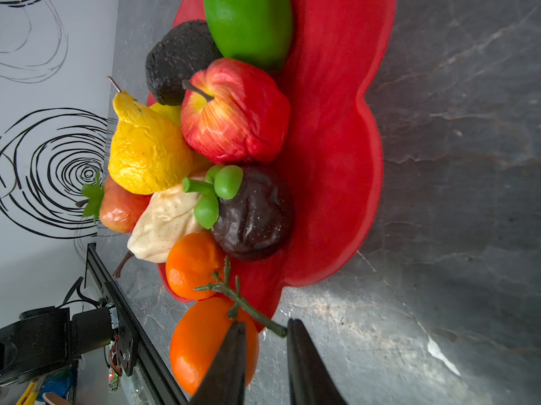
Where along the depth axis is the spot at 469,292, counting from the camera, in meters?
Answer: 0.107 m
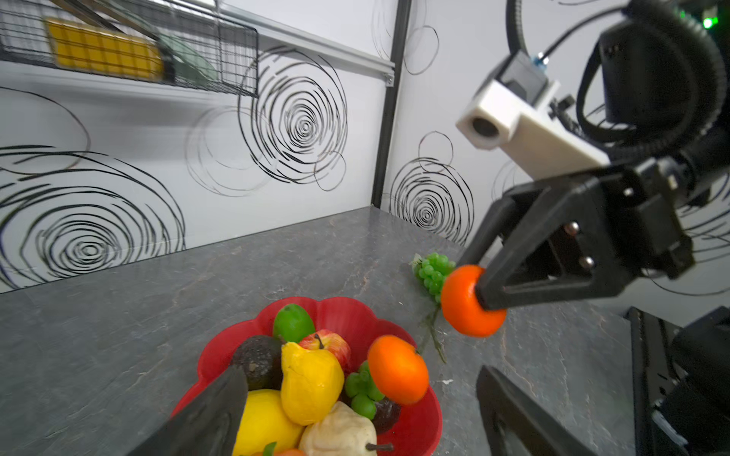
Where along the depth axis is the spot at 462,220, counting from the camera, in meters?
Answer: 0.775 m
